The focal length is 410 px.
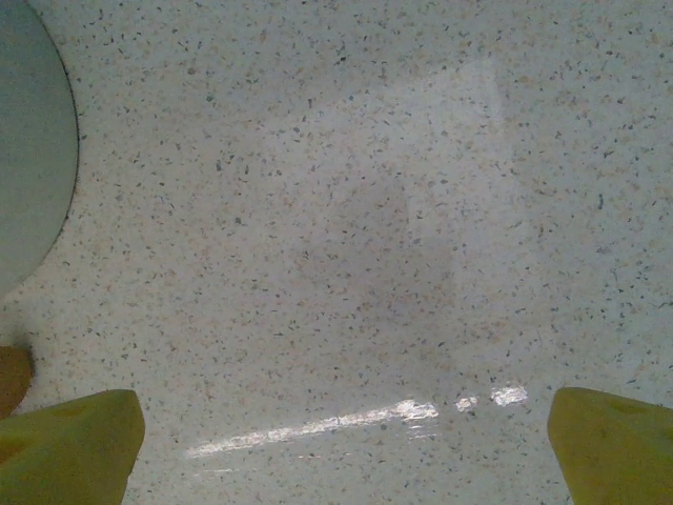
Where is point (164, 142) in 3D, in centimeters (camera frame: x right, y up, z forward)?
(-9.6, 6.3, 22.7)

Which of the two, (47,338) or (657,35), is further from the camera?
(47,338)

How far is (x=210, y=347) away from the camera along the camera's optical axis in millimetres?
240

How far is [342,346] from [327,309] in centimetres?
2.3

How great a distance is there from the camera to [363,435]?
0.780 ft

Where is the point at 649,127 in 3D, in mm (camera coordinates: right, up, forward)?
(154, 64, 202)

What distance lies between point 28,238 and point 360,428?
0.687 feet

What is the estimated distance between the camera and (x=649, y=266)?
0.210 m

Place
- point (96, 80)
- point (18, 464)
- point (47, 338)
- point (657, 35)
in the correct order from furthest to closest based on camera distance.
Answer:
point (47, 338) > point (96, 80) > point (657, 35) > point (18, 464)

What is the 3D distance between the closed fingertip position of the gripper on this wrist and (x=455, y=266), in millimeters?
145

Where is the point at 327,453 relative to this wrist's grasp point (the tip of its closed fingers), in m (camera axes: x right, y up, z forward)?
(-0.008, -0.082, 0.149)

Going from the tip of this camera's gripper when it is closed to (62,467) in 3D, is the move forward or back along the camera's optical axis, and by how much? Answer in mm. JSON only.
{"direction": "back", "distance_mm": 25}

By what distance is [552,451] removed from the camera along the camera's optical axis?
0.228m

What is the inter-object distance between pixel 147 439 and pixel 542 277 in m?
0.250

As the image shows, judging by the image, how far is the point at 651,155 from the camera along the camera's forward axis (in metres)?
0.203

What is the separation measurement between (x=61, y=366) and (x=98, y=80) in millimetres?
172

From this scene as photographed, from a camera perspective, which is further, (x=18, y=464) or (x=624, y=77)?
(x=624, y=77)

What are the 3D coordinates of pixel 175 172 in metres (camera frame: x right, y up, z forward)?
(-0.091, 0.047, 0.229)

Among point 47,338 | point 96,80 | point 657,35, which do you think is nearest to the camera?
point 657,35

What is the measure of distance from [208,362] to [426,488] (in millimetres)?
147

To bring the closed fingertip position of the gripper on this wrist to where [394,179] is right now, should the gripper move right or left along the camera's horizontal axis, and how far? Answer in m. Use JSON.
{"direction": "right", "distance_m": 0.029}

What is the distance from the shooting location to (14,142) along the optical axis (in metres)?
0.191

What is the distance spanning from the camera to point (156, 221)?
0.234 m

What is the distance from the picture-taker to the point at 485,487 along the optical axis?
0.235 metres

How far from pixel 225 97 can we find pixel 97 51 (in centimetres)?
7.7

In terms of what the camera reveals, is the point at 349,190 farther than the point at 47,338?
No

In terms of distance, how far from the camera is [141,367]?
24.7 cm
